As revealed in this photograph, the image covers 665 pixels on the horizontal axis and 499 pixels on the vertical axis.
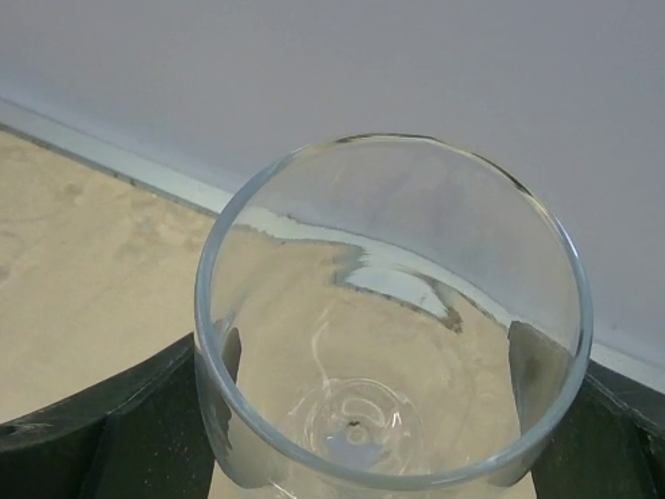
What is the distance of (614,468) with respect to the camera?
0.251 feet

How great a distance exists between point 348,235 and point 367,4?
14.9 cm

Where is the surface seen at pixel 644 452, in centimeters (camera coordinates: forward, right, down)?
(6.7, 4.2, 2.7)

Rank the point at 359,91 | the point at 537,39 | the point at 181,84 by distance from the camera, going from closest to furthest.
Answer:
the point at 537,39
the point at 359,91
the point at 181,84

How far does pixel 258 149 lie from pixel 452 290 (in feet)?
0.833

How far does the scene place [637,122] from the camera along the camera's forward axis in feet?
0.772

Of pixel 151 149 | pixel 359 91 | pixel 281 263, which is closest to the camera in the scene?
pixel 281 263

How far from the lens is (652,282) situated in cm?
31.2

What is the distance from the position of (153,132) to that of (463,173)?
33.8 centimetres

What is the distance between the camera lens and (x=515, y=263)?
14.0 cm

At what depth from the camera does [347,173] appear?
14.3cm

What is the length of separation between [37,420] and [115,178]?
14.57 inches

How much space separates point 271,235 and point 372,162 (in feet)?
0.109

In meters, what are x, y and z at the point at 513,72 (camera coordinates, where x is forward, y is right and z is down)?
(0.245, 0.085, -0.083)

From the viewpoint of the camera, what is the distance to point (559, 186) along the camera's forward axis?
0.286 m

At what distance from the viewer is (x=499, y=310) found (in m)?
0.148

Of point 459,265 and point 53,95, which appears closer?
point 459,265

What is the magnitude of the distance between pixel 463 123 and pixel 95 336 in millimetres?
270

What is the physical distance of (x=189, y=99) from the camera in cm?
37.2

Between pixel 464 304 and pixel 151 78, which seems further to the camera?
pixel 151 78

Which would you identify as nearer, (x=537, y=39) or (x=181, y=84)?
(x=537, y=39)

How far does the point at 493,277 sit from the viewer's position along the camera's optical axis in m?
0.147

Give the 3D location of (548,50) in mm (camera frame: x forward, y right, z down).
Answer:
(229, 95, -88)
